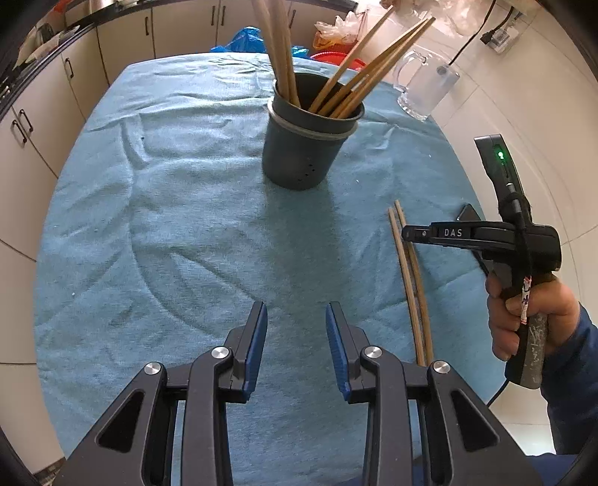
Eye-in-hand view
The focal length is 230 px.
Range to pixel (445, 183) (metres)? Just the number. 0.334
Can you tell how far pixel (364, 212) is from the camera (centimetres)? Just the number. 25.7
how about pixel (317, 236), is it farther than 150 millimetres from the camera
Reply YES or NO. YES.
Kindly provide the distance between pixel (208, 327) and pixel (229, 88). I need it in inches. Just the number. 13.2
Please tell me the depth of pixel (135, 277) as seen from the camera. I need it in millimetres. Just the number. 169
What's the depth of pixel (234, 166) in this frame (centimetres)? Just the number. 23.3
